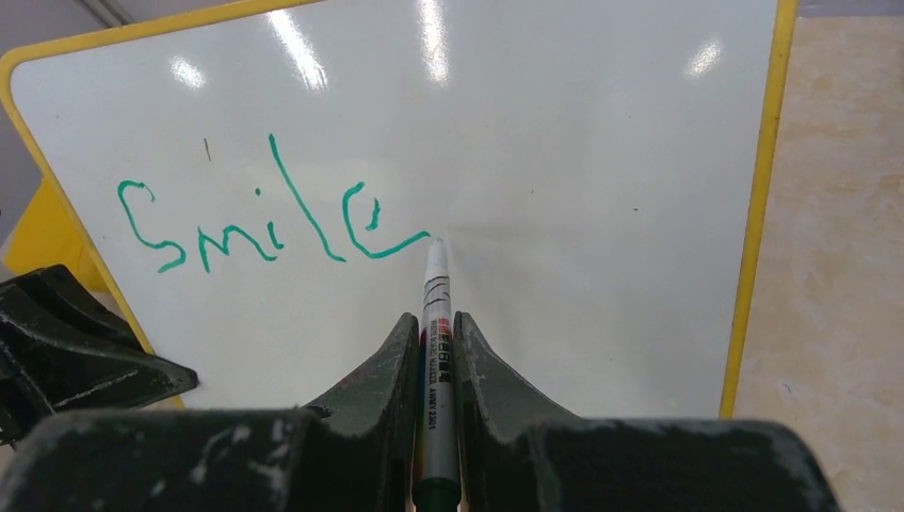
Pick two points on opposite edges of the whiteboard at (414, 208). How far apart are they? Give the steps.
Real size ~ 33.5 cm
Endpoints: (74, 208), (746, 208)
Size in pixels = 746 - 74 = 672 px
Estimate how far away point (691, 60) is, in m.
0.166
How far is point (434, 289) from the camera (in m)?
0.165
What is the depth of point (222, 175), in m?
0.226
